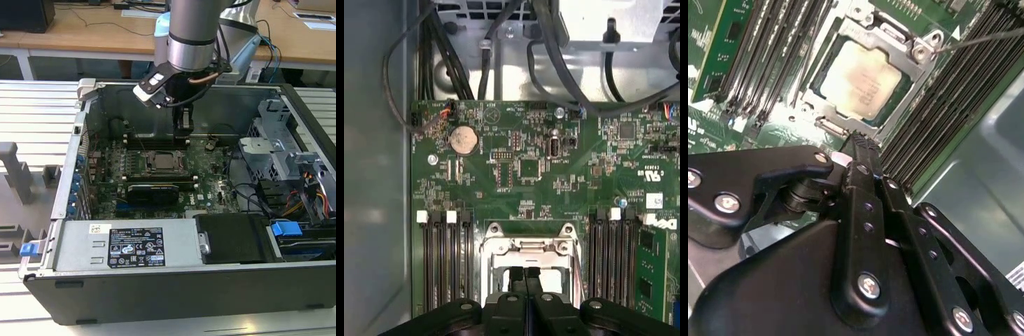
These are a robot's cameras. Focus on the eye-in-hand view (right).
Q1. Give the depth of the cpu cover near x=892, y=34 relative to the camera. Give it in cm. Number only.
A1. 17.0

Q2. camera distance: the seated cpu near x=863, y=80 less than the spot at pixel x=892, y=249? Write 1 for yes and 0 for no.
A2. 0

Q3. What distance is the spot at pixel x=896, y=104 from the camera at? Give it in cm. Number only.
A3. 19.2

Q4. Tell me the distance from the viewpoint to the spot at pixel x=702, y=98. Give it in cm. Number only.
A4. 16.1

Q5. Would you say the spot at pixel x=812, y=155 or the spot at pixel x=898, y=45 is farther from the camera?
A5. spot at pixel x=898, y=45

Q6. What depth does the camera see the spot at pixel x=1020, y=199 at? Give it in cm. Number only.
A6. 15.1

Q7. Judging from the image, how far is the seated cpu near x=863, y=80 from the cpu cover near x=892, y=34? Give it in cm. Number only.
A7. 3.2

